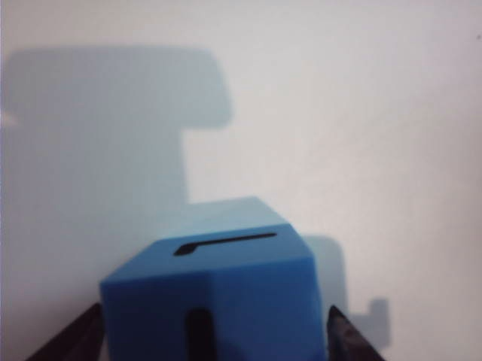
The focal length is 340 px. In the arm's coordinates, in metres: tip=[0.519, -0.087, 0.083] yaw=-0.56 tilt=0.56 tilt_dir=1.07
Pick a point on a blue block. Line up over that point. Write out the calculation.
Blue block: pixel (231, 295)
Where the gripper would land: (214, 318)
Error right in the image ≈ 0.006 m
Error up in the image ≈ 0.011 m
Image right, in the arm's axes = (cos(yaw), sin(yaw)) = (cos(-0.56), sin(-0.56)) = (0.847, -0.531)
Image up, in the arm's axes = (-sin(yaw), cos(yaw)) = (0.531, 0.847)
Move = error right * image right + error up * image up = 0.006 * (0.847, -0.531) + 0.011 * (0.531, 0.847) = (0.011, 0.006) m
Goal = tip + move = (0.519, -0.087) + (0.011, 0.006) = (0.530, -0.081) m
Length of the move = sqrt(0.011^2 + 0.006^2) = 0.013 m
Lined up before moving (within 0.02 m)? 0.013 < 0.02, so yes
